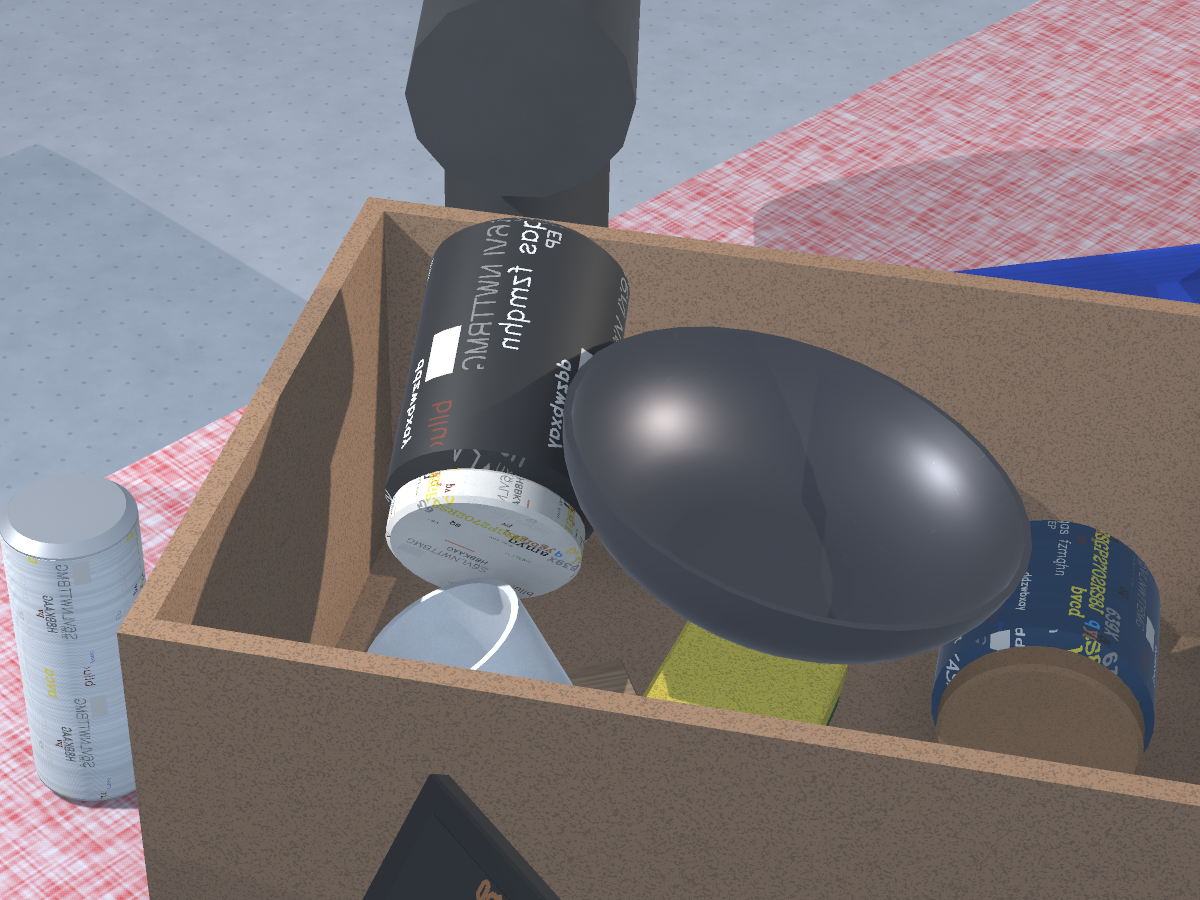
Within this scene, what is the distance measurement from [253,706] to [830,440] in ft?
0.885

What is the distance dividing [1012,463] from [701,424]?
0.169 metres

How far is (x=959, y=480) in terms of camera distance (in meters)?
0.976

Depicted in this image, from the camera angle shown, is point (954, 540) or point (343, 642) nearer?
point (954, 540)

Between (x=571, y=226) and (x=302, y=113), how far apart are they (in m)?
2.179

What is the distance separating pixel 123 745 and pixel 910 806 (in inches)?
13.74

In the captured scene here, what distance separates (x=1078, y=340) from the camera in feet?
3.424

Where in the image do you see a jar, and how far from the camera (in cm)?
[499,405], 93.3 cm

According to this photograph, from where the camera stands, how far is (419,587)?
1.138 meters

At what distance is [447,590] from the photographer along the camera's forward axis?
0.966 m

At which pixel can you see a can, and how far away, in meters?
(74,626), 0.967 meters

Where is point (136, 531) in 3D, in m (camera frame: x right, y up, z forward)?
(-0.179, -0.031, 0.969)

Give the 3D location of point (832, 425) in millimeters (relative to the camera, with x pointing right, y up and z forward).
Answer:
(93, 10, 1001)

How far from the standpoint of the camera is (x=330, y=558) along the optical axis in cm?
107.4

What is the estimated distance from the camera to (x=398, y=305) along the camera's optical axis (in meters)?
1.107

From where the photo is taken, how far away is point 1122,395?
1.055m

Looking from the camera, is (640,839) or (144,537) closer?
(640,839)

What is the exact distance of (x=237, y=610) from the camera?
95.2 centimetres
